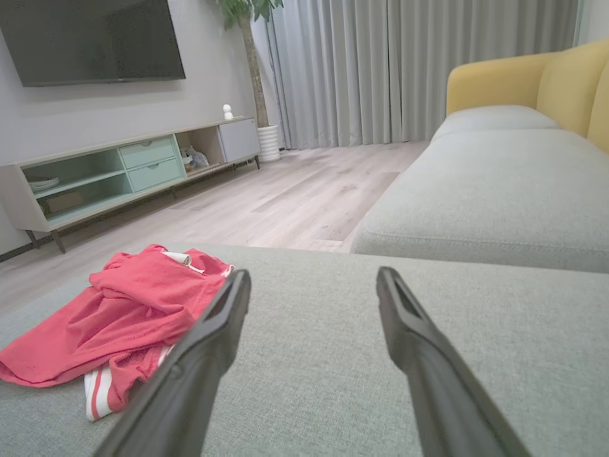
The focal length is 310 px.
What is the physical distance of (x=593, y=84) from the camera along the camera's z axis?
115.8 centimetres

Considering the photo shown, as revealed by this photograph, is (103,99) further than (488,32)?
No

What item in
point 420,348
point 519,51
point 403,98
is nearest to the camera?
point 420,348

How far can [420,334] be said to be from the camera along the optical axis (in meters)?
0.072

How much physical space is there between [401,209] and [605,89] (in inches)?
40.89

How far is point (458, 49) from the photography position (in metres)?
2.932

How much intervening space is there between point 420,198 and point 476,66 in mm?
2241

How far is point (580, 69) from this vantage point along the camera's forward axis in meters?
1.298

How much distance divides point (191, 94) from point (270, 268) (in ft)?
9.248

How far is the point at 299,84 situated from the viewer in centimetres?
370.8

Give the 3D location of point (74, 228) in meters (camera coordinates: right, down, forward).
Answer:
(-1.552, -0.001, 2.113)

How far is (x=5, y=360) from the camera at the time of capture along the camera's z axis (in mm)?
280

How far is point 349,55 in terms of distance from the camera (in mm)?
3366

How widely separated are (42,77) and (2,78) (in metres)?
0.187

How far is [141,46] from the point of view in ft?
7.475

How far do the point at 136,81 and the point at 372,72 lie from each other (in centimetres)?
223.1

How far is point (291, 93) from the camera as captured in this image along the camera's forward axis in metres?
3.787

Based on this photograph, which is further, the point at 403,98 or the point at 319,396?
the point at 403,98

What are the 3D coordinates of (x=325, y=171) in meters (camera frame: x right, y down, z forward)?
(0.176, -0.464, 2.626)

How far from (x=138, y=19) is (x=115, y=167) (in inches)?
42.98

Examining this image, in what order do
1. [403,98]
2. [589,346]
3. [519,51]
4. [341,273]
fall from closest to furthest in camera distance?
[589,346] < [341,273] < [519,51] < [403,98]

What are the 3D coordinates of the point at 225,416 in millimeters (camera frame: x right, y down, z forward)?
(-56, 132, 209)

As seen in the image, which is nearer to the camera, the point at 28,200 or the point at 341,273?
the point at 341,273
